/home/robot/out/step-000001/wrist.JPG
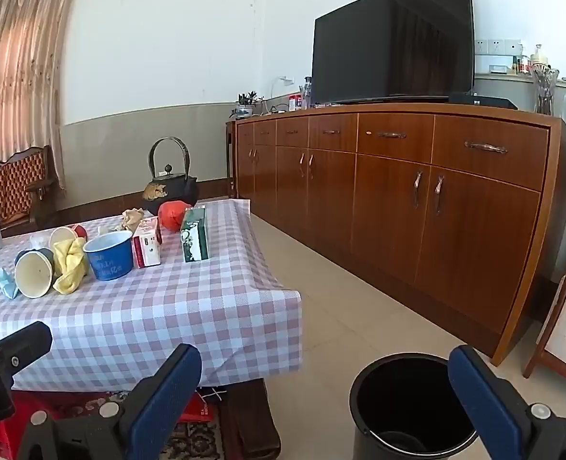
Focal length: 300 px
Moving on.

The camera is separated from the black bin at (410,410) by 50.4 cm.
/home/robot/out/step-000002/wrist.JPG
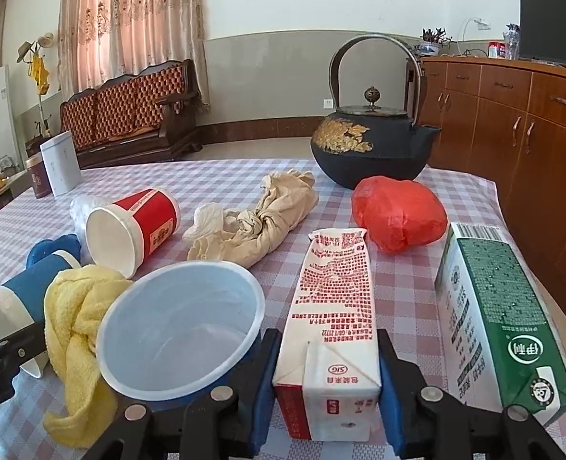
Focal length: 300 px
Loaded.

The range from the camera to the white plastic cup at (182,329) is 16.4 cm.
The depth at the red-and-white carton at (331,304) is 11.9 cm.
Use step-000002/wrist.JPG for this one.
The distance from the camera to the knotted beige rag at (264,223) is 24.2 cm.
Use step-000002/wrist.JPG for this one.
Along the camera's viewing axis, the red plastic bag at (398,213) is 19.4 cm out.
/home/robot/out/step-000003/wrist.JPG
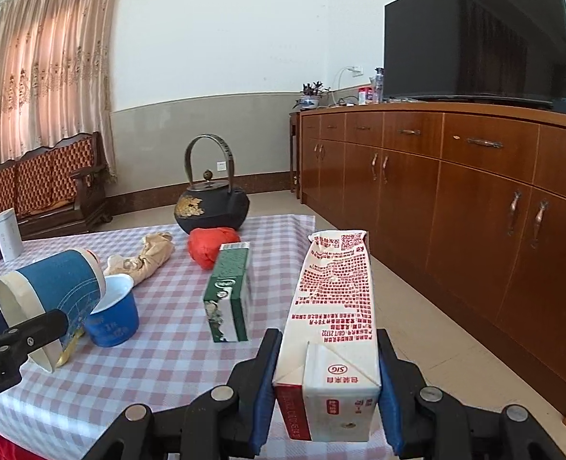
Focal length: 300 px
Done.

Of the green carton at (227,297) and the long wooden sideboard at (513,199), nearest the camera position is the green carton.
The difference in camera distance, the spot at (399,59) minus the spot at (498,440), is 132.4 cm.
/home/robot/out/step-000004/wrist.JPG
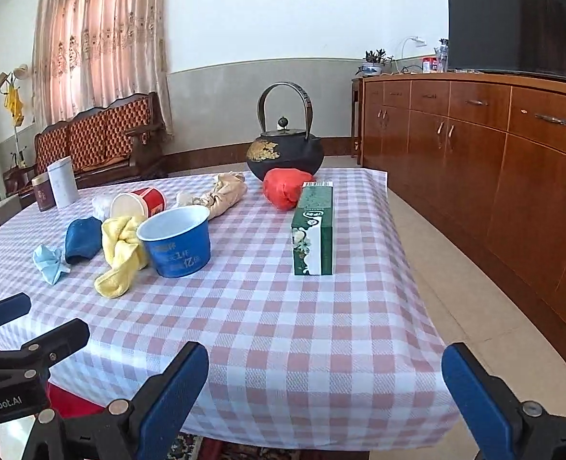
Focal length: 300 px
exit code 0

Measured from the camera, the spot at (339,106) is 258.5 cm away.
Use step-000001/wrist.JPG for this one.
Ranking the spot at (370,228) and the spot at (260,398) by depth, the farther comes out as the spot at (370,228).
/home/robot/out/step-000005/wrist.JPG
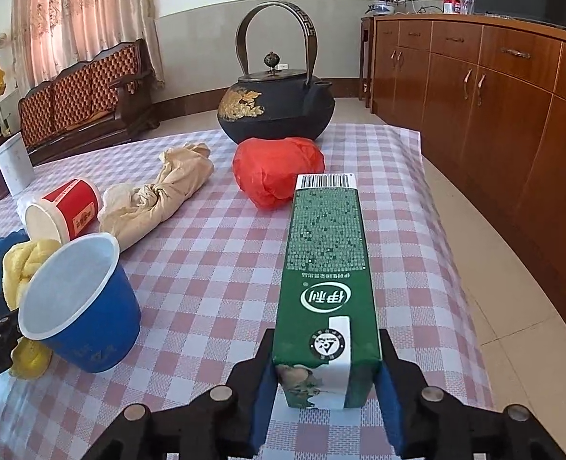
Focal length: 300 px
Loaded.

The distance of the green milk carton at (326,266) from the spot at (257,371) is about 5.2 cm.
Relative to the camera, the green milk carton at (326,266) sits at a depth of 11.8 cm.
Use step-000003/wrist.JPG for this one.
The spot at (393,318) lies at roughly 96.6 cm from the camera.
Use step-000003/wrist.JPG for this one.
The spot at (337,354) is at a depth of 9.4 cm.
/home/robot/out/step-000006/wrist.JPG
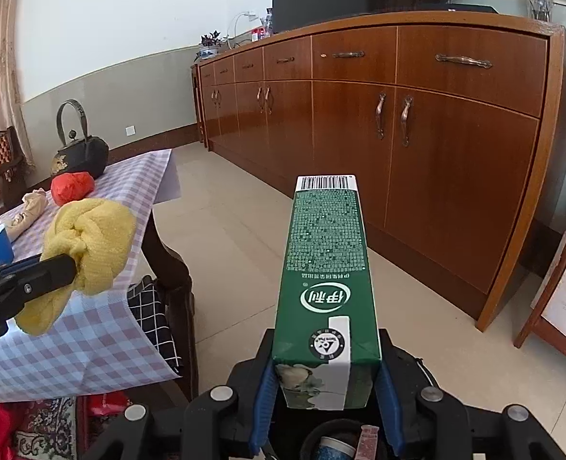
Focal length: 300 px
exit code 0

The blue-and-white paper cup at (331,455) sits 36.4 cm from the camera.
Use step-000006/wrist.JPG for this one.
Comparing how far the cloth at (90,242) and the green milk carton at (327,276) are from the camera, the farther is the cloth.
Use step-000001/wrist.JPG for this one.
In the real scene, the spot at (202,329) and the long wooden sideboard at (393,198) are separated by 89.1 cm, point to point.
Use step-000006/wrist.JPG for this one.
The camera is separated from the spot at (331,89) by 87.2 cm.
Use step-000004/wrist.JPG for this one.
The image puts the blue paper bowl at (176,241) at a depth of 27.5 cm.
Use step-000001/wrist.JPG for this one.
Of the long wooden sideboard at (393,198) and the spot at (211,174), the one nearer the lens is the long wooden sideboard at (393,198).
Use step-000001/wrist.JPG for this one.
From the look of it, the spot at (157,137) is 257.2 cm from the camera.
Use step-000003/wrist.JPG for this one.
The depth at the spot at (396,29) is 132.8 cm.
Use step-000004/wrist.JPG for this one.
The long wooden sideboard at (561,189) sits 53.7 cm from the camera.
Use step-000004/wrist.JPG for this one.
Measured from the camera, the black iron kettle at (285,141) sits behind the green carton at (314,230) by 24.5 cm.
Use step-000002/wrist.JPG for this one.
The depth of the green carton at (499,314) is 9.6 cm.
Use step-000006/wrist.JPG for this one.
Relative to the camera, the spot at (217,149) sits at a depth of 217.1 cm.
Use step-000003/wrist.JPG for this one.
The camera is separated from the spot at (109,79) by 215.1 cm.
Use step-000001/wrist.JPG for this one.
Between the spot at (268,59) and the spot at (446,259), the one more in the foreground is the spot at (446,259).
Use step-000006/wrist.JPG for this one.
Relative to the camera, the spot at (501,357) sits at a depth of 53.4 cm.
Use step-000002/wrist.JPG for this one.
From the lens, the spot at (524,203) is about 83.6 cm away.
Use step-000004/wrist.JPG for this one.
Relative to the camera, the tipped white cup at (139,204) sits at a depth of 38.4 cm.
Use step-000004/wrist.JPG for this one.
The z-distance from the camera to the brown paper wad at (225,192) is 44.6 cm.
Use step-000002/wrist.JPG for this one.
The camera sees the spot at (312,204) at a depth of 27.6 cm.
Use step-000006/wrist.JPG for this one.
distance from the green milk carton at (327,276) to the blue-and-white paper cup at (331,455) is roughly 42.3 cm
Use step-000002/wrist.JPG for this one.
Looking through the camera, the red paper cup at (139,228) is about 22.0 cm away.
